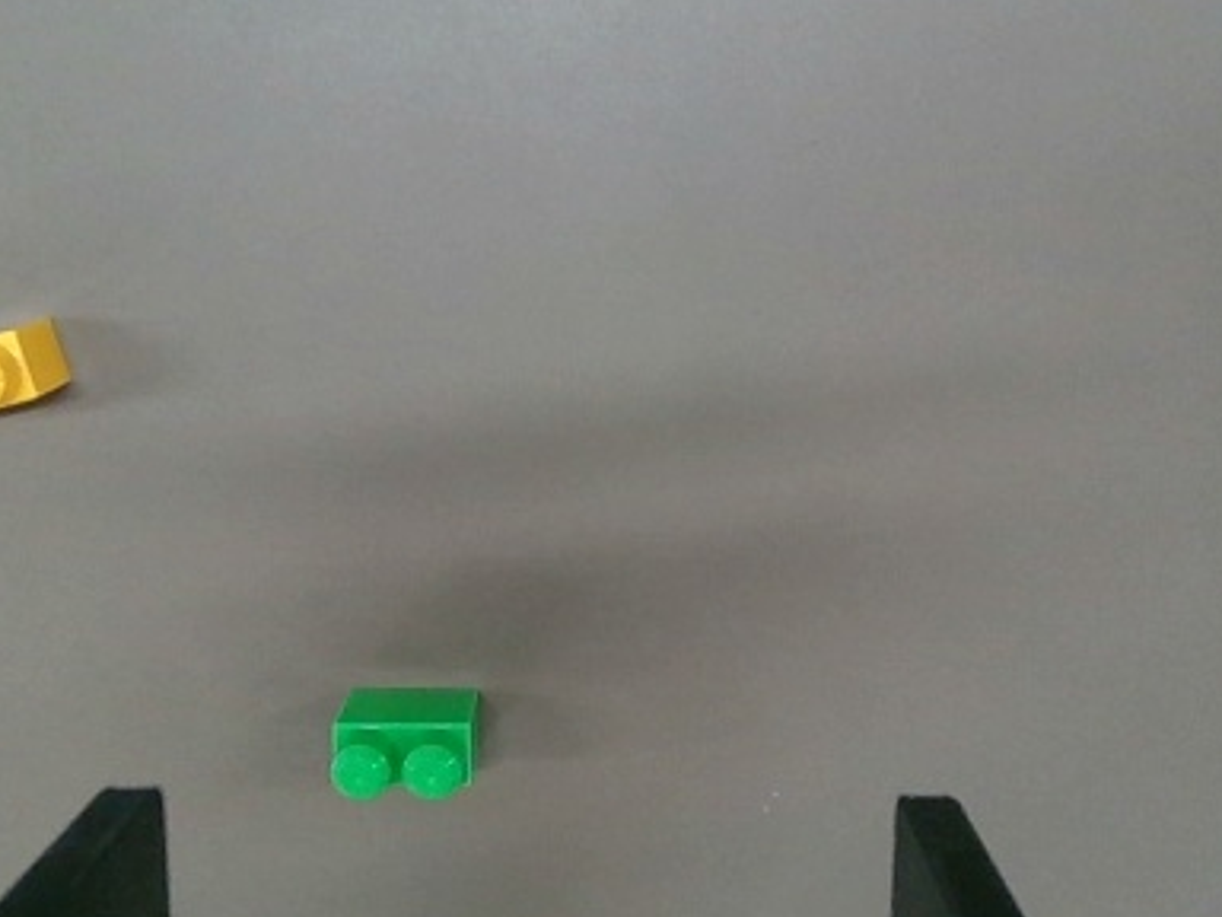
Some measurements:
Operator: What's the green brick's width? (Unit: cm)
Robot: 6.4
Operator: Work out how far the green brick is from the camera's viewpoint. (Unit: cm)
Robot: 55.7
